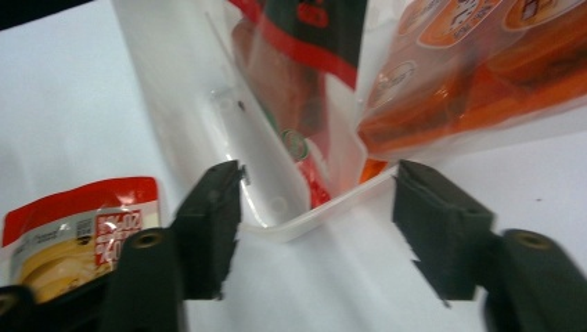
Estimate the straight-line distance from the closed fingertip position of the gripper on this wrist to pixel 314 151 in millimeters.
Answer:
31

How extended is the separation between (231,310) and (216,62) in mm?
164

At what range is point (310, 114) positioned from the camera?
13.0 centimetres

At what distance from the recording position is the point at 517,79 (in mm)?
109

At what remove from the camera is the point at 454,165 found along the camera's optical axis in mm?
187

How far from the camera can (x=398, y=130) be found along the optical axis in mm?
155

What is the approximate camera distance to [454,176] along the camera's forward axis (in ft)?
0.60

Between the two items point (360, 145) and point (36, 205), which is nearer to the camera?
point (360, 145)

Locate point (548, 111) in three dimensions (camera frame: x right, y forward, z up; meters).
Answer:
(0.087, 0.101, 0.018)

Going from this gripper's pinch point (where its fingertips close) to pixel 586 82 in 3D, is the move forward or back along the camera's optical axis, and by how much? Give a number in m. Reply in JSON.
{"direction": "back", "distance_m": 0.020}

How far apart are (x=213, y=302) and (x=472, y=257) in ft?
0.44

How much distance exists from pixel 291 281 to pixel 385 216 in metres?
0.07

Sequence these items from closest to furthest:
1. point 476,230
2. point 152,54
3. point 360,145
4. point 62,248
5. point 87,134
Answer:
1. point 476,230
2. point 360,145
3. point 62,248
4. point 87,134
5. point 152,54

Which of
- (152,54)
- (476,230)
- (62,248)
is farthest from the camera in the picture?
(152,54)

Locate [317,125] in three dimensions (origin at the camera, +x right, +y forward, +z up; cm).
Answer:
(1.1, 13.2, 1.8)

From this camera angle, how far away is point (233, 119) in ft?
0.70

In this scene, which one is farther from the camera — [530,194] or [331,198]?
[530,194]

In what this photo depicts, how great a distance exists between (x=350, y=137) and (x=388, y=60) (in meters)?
0.10

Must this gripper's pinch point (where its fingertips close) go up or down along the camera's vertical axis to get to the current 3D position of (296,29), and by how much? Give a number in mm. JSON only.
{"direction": "up", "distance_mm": 51}

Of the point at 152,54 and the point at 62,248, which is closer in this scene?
the point at 62,248

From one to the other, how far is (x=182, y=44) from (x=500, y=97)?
0.556 ft

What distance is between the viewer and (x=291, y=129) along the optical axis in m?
0.14

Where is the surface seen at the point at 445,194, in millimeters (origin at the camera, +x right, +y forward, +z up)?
(38, 75, -7)

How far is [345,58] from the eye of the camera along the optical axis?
0.09 metres

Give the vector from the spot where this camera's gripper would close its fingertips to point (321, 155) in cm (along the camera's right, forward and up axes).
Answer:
(0.5, 2.7, 1.1)

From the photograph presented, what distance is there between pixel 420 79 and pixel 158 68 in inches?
7.81

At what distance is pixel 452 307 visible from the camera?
5.94 inches
